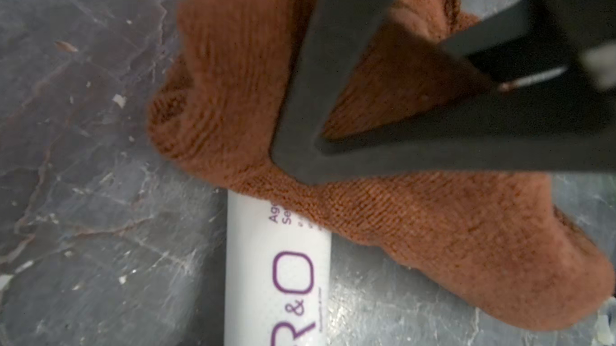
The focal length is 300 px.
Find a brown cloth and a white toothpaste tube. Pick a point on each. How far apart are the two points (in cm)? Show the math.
Brown cloth: pixel (476, 228), depth ≈ 8.2 cm
White toothpaste tube: pixel (277, 269), depth ≈ 8.3 cm
Gap in the image plane ≈ 5.5 cm
Depth gap = 8.3 − 8.2 = 0.1 cm
Straight-line distance = √(gap in the image plane² + depth gap²) = √(5.5² + 0.1²) = 5.5 cm
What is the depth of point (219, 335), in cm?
10.2
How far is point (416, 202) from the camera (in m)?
0.083
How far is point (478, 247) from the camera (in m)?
0.087
